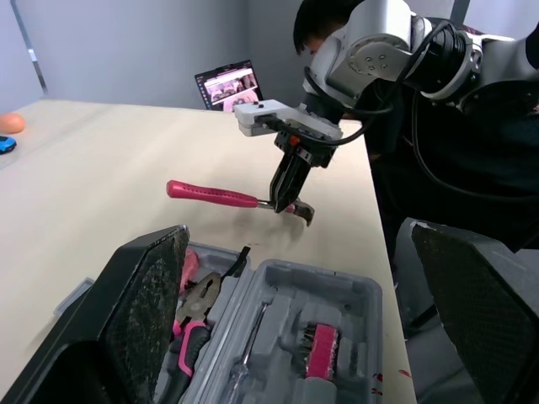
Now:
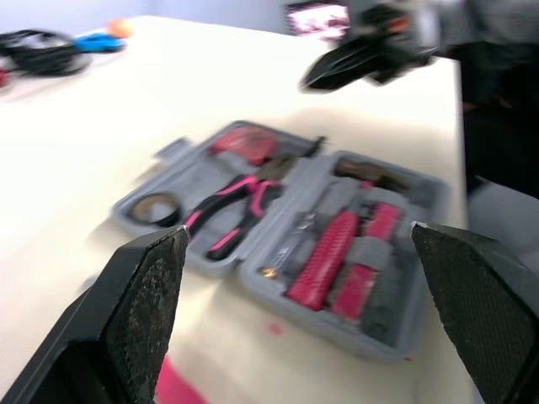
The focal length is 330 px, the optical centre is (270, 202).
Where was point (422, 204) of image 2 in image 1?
[356, 310]
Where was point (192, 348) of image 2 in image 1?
out of view
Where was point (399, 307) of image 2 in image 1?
out of view
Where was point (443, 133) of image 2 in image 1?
[361, 210]
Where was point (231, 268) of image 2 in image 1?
out of view
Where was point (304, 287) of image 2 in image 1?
out of view
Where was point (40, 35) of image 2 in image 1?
out of view
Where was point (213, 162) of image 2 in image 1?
hidden
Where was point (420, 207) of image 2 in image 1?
[355, 316]
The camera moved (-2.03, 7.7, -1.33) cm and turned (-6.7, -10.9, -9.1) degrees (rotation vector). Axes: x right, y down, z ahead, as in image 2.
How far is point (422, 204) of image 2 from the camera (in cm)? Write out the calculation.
Same point in image 1: (356, 310)
Lens distortion: small
With the camera's turn undone = (356, 310) rotated by (6.7, 10.9, 9.1) degrees = (407, 292)
Disparity in y = 292 - 204 = 88 px
Pixels from centre = 292 - 202 = 90 px
Depth = (focal length * move down - pixels from centre * move ahead) / disparity = (330 * 7.7 - 90 * (-1.33)) / 88 = (2541 - (-119.7)) / 88 = 2660.7 / 88 = 30.2 cm
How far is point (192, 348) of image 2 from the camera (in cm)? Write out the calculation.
Same point in image 1: out of view, so can't triangulate
Depth: about 19.4 cm
